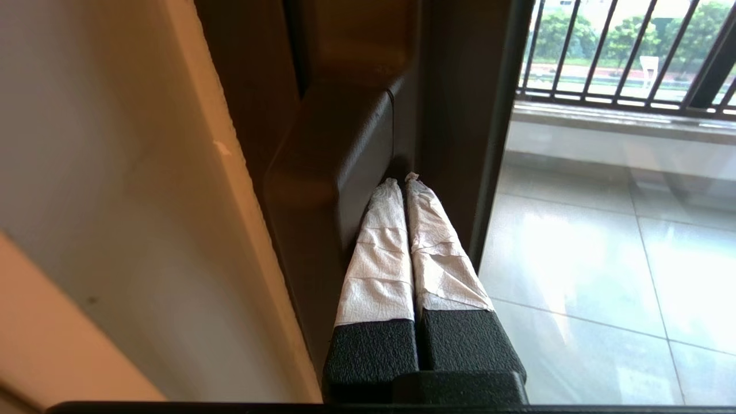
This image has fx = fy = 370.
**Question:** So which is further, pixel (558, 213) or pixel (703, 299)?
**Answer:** pixel (558, 213)

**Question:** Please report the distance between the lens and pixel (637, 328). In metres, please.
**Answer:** 1.26

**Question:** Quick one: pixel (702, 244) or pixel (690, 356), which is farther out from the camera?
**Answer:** pixel (702, 244)

